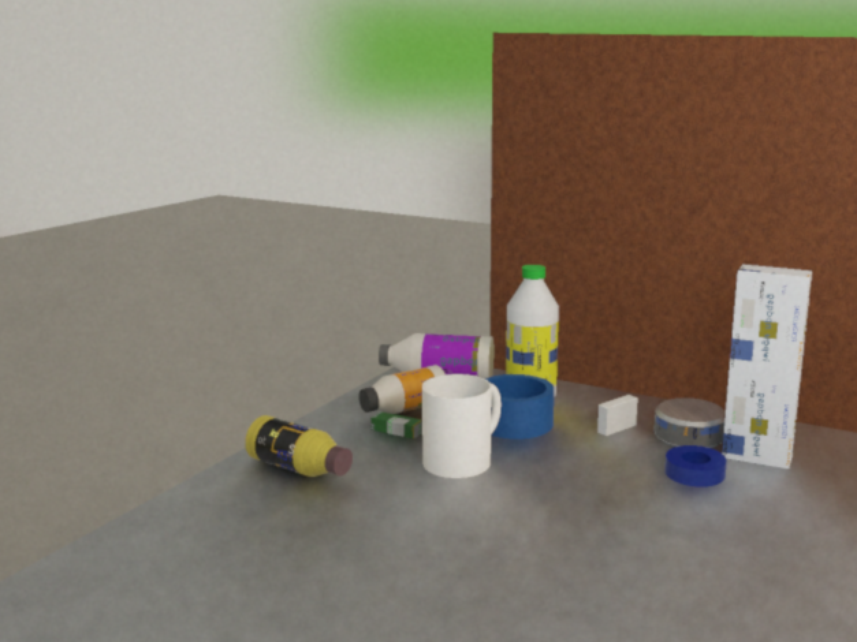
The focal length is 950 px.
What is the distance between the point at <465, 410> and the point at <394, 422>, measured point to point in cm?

15.6

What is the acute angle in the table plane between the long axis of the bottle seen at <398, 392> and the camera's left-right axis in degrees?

31

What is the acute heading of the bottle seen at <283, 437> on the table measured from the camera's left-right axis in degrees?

36

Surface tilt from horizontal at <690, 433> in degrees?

89

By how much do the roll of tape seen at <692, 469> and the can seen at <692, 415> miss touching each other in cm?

2.6

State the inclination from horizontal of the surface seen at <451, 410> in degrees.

90

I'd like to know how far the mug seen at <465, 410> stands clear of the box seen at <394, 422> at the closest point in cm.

4.6

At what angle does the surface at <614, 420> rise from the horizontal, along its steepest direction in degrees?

90

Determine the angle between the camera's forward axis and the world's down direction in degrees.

73

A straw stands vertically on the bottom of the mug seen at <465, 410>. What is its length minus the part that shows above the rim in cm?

9.0

